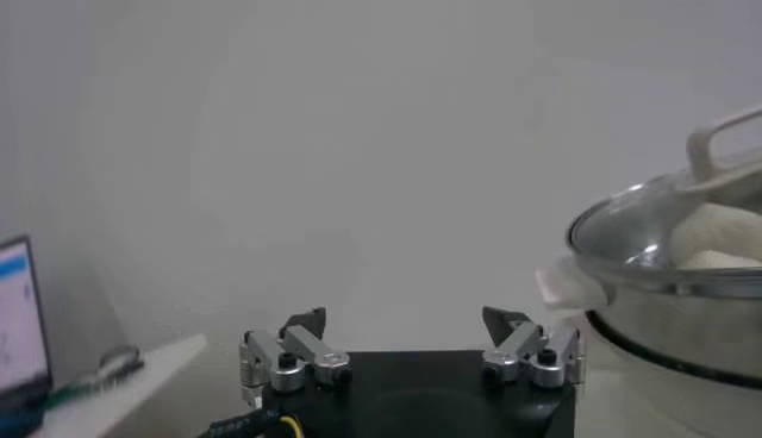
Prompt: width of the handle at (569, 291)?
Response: approximately 4.1 centimetres

